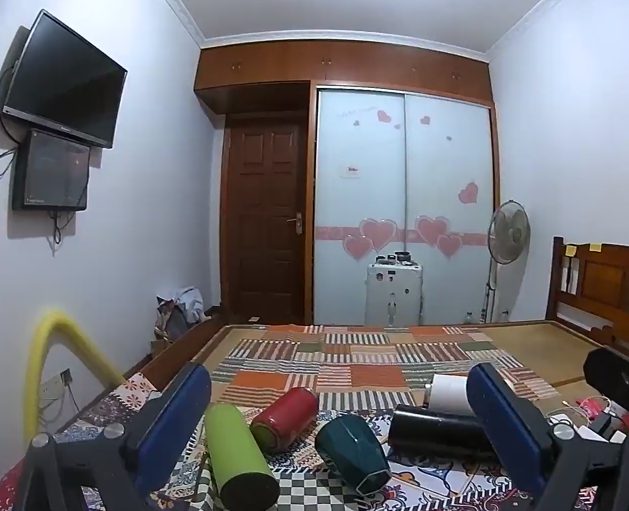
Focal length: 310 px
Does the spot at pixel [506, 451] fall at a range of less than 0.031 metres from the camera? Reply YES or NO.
NO

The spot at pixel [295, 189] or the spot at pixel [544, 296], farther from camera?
The spot at pixel [295, 189]

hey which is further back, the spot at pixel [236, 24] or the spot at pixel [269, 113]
The spot at pixel [269, 113]

